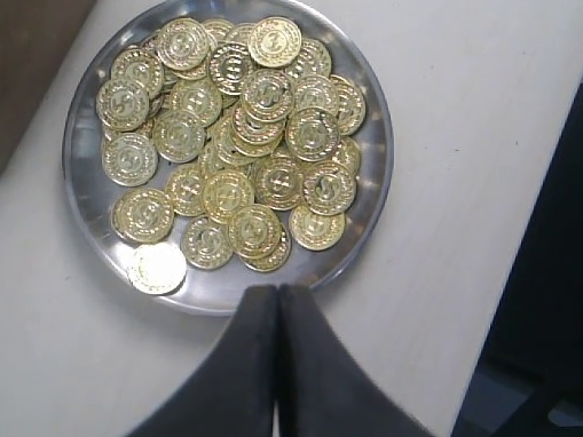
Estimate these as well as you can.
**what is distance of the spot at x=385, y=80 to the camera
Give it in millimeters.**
353 millimeters

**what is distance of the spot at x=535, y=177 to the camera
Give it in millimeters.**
346 millimeters

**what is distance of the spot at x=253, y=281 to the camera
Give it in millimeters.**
351 millimeters

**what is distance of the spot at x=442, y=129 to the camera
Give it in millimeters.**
350 millimeters

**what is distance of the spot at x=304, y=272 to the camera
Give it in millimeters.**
349 millimeters

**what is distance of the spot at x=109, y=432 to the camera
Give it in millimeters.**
356 millimeters

